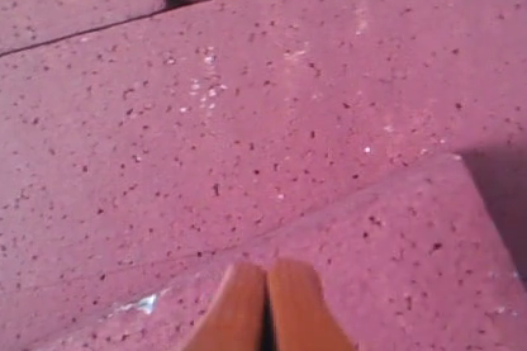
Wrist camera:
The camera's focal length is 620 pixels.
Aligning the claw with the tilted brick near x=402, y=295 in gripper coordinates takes 3.5 cm right and 2.4 cm down.
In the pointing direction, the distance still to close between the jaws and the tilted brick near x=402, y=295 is 3.8 cm.
